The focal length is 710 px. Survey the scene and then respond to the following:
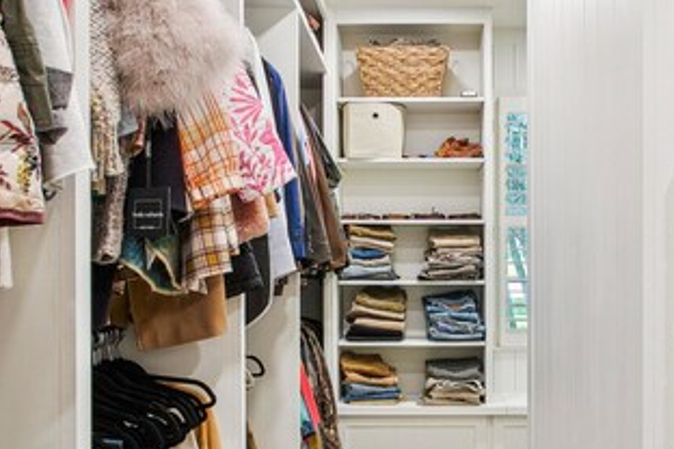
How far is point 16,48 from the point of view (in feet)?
2.41

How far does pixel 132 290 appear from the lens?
1566 millimetres

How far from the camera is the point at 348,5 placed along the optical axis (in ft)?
11.5

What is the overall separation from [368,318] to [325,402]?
503 mm

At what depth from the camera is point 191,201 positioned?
1.30 meters

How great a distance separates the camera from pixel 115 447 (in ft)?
4.32

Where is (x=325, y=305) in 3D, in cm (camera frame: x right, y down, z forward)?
(-5, 39, 337)

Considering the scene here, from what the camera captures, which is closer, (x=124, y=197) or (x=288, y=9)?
(x=124, y=197)

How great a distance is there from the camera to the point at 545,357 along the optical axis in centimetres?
205

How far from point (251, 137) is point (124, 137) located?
0.87 feet

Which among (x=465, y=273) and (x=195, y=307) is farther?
(x=465, y=273)

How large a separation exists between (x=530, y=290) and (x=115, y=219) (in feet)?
5.00

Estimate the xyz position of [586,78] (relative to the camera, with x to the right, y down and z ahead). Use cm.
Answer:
(56, -33, 156)

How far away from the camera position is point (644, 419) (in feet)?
3.55

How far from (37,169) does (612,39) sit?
1.07m

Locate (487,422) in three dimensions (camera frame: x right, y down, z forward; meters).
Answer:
(0.72, 0.94, 3.23)

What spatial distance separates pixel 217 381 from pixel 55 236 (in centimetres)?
82

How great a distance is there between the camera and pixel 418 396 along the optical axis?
140 inches

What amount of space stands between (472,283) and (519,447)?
818 mm

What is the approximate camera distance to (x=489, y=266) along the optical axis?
11.1 feet

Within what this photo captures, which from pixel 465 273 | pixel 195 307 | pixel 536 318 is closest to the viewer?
pixel 195 307

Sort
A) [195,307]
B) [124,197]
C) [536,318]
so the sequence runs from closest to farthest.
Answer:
[124,197] < [195,307] < [536,318]

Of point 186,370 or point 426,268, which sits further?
point 426,268
